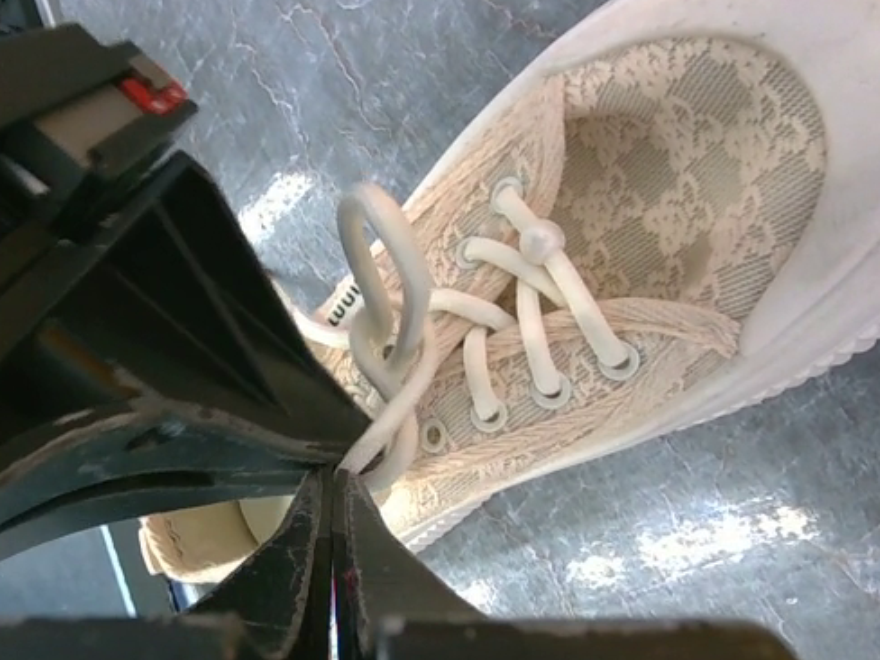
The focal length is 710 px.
The shoe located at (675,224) is located 95 mm from the end effector's fingertips.
